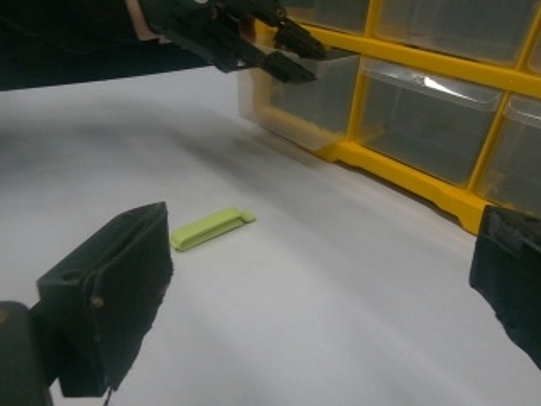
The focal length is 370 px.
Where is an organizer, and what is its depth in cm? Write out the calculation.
Pixel: (469, 29)
Opposite edges: (376, 32), (526, 32)
Span in pixels = 526 - 376 = 150 px
True span ≈ 10.9 cm
Depth = focal length · true span / span in pixels = 370 · 10.9 / 150 = 26.9 cm
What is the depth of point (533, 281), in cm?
7.4
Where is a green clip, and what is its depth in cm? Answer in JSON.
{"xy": [193, 234], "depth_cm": 25.1}
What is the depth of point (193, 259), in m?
0.24
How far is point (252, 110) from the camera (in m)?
0.38
